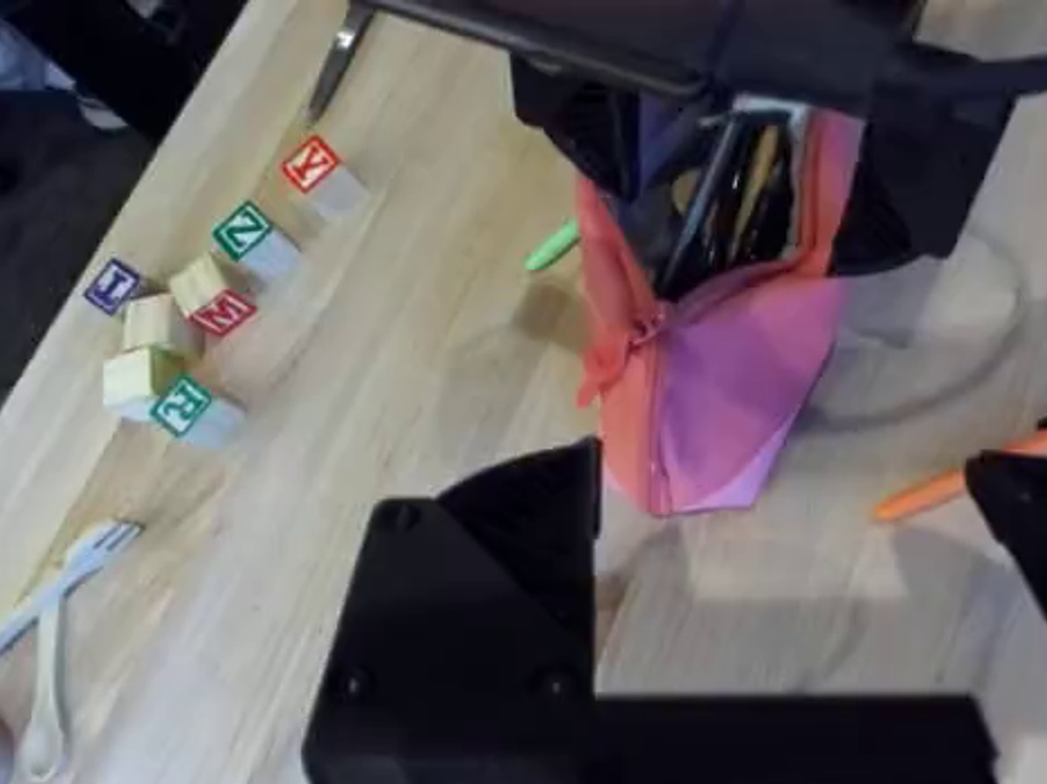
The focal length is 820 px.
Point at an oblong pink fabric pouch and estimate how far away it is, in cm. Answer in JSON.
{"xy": [704, 367], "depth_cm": 32.8}
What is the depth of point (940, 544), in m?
0.364
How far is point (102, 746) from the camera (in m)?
0.422
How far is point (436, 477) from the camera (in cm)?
42.7
